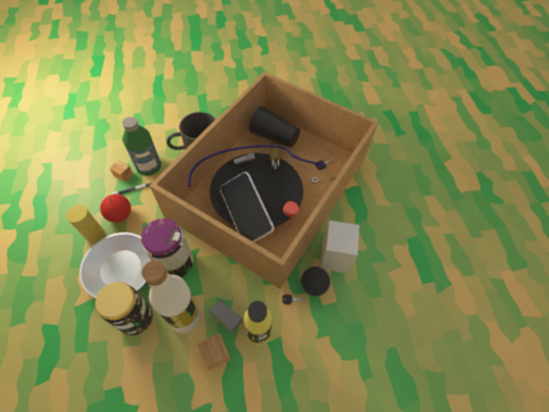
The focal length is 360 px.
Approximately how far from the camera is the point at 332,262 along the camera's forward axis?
0.704 metres

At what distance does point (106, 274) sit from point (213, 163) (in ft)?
1.082

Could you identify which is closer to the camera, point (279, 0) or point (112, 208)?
point (112, 208)

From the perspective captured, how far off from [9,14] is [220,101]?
2.670ft

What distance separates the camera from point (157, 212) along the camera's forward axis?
31.55 inches

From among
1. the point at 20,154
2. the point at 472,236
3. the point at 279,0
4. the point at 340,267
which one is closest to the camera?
the point at 340,267

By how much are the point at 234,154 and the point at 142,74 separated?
1.325 ft

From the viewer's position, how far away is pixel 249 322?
0.568 metres

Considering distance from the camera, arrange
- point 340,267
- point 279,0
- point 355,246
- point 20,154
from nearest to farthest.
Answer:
point 355,246, point 340,267, point 20,154, point 279,0

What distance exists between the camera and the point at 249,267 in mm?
723

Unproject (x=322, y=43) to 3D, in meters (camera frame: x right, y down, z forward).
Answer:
(0.149, -0.508, 1.135)

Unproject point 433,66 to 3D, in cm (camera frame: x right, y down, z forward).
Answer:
(47.7, -41.7, 108.8)

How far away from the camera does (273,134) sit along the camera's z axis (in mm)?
864

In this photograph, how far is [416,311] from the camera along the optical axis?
27.54 inches

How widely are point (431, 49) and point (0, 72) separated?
1274 millimetres

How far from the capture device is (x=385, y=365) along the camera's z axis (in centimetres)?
64.7

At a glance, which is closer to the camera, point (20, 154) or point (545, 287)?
point (545, 287)

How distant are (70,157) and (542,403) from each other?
1.083 m

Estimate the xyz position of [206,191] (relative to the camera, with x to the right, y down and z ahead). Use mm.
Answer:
(-156, -32, 829)

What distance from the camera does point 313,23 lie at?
1190mm

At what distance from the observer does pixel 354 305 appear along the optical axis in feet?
2.303

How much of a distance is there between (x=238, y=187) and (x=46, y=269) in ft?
1.368
